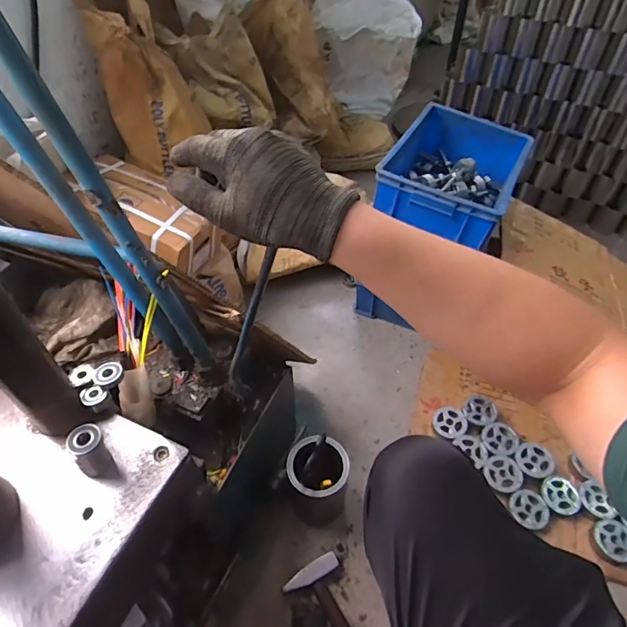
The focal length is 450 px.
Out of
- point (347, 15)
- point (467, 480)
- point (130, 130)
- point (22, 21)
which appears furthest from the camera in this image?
point (347, 15)

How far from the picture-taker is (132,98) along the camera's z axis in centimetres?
118.9

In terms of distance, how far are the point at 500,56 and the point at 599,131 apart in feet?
1.334

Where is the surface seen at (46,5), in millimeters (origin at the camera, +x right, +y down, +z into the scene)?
(-635, -734, 1077)

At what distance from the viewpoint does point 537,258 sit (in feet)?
3.840

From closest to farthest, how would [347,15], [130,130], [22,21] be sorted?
1. [22,21]
2. [130,130]
3. [347,15]

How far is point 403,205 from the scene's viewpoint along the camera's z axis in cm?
106.9

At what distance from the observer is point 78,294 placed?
3.046 feet

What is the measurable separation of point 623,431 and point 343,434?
83.0 cm

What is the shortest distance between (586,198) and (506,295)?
1532 millimetres

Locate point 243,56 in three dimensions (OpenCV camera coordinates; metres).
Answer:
(-0.214, -0.780, 1.374)

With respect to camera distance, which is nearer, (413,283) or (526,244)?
(413,283)

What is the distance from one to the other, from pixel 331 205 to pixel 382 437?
2.735 feet

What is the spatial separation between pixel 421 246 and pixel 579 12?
4.592ft

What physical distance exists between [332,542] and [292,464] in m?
0.207

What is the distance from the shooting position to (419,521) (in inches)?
20.38

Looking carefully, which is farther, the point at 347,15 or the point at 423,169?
the point at 347,15

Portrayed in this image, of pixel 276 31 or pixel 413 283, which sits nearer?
pixel 413 283

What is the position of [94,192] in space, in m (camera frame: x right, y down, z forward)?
(-0.243, -0.134, 0.500)

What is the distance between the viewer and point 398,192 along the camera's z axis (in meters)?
1.048

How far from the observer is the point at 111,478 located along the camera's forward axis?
0.586 m

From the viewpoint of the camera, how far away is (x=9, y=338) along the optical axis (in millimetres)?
496

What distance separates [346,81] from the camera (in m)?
1.935
